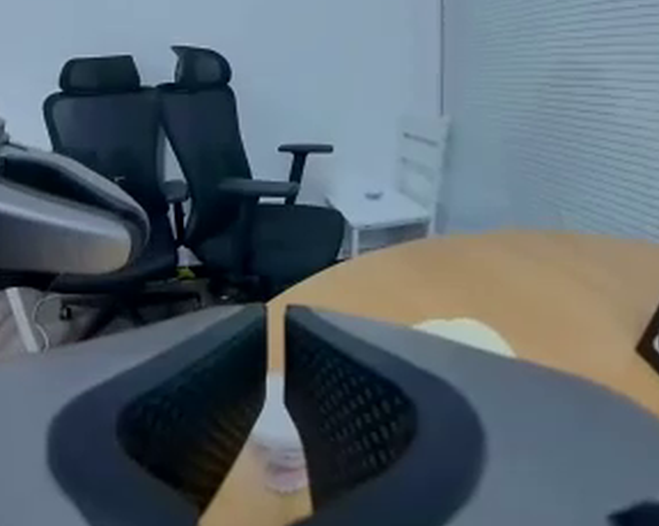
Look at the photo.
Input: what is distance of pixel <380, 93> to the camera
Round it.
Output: 1.55 metres
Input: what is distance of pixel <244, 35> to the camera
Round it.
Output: 1.26 metres
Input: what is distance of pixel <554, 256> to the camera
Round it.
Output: 0.57 metres
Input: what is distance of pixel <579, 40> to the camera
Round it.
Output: 0.73 metres
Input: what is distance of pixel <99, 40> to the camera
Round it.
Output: 1.09 metres
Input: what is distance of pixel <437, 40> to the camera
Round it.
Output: 1.29 metres
